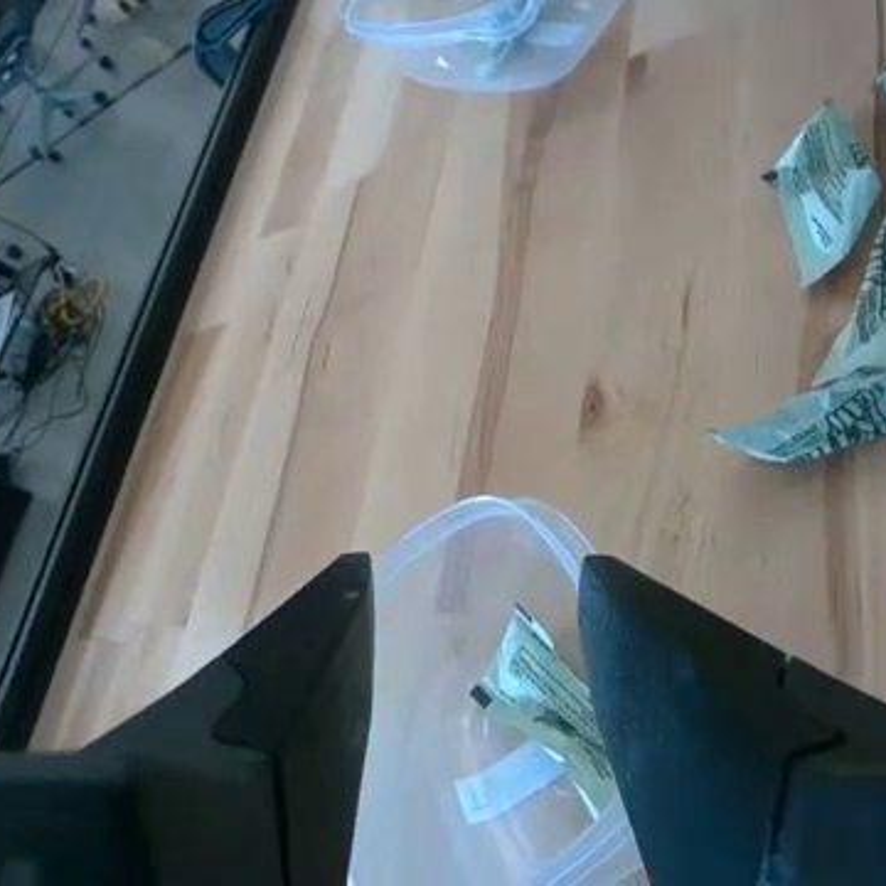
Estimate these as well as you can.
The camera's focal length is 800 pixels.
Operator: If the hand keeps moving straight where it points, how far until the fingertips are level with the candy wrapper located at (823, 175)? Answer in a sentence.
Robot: The remaining forward travel before the fingers are even with the candy wrapper located at (823, 175) is 14.1 centimeters.
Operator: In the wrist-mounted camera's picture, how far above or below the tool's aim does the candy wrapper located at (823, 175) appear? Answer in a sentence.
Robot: From the hand camera's perspective, the candy wrapper located at (823, 175) is offset from the gripper centerline by 5.2 centimeters up.
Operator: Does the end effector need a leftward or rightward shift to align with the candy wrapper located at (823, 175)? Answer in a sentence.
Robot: Measured against the claw, the candy wrapper located at (823, 175) lies right.
